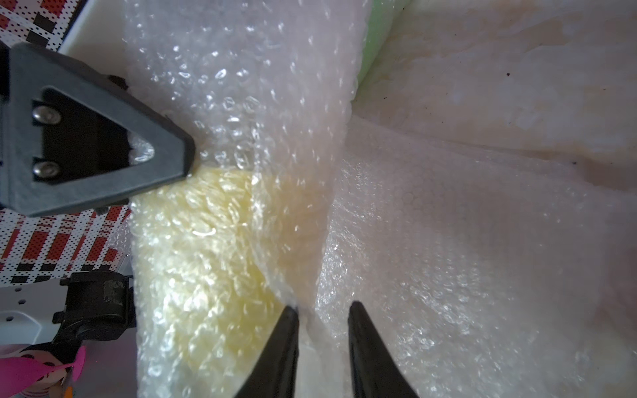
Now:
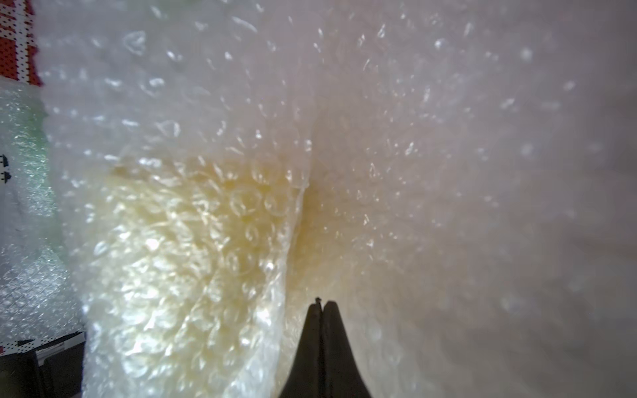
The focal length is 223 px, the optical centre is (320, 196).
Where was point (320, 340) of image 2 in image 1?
on the gripper
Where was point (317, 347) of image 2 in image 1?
on the gripper
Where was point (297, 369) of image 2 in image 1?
on the gripper
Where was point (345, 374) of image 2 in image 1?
on the gripper
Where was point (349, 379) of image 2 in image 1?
on the gripper
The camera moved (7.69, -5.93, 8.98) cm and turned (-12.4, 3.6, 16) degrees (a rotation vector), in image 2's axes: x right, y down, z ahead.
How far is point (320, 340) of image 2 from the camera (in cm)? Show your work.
Match in image 1: it moves with the camera, so can't triangulate
Depth by eye ~ 7.3 cm
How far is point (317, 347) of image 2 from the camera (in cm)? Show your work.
Match in image 1: it moves with the camera, so can't triangulate
Depth by eye ~ 7.0 cm
